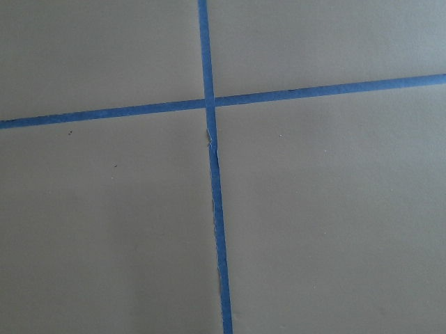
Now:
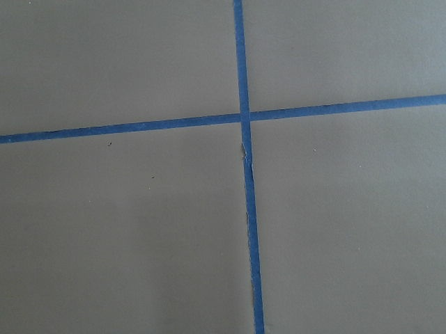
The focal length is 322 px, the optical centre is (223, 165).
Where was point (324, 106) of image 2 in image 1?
[289, 90]
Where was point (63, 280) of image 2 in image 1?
[23, 274]
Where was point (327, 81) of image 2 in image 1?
[292, 65]
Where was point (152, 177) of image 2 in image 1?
[115, 166]
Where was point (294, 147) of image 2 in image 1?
[259, 132]
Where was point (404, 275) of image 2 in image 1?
[370, 259]
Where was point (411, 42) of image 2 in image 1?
[375, 25]
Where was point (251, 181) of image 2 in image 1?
[216, 168]
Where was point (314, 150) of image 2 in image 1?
[280, 135]
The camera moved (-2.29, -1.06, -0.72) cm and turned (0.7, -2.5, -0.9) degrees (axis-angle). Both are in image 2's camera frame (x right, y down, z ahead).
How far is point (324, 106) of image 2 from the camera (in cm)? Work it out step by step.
Match in image 1: (289, 90)
Lens distortion: small
Without the rotation = (289, 90) rotated by (-0.7, 2.5, 0.9) degrees = (305, 95)
Shift in x = 305 − 324 = -19 px
Pixels from centre = 305 − 223 = 82 px
Depth = (focal length × move right − pixels from centre × move ahead) / shift = (322 × (-2.29) − 82 × (-0.72)) / (-19) = (-737.38 − (-59.04)) / (-19) = -678.34 / (-19) = 35.7 cm
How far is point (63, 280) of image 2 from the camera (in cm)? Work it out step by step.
Match in image 1: (23, 274)
Lens distortion: small
Without the rotation = (23, 274) rotated by (-0.7, 2.5, 0.9) degrees = (40, 273)
Shift in x = 40 − 63 = -23 px
Pixels from centre = 40 − 223 = -183 px
Depth = (focal length × move right − pixels from centre × move ahead) / shift = (322 × (-2.29) − (-183) × (-0.72)) / (-23) = (-737.38 − 131.76) / (-23) = -869.14 / (-23) = 37.8 cm
